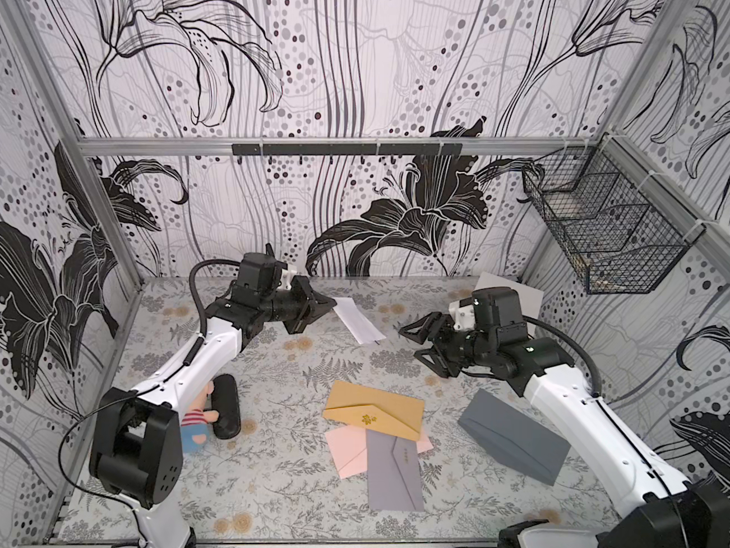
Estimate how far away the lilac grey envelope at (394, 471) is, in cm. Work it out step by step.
Real size ≈ 11.3 cm
Edge pixels: (368, 471), (421, 471)
Size in pixels = 421 - 368 = 53 px
Focal length ≈ 410 px
Distance = focal length × real size / size in pixels = 410 × 11.3 / 53 = 87.4 cm
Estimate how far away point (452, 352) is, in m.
0.690
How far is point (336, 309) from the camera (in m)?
0.817
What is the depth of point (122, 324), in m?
1.195
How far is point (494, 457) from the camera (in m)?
0.872
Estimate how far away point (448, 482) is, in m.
0.860
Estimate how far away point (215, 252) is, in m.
1.193
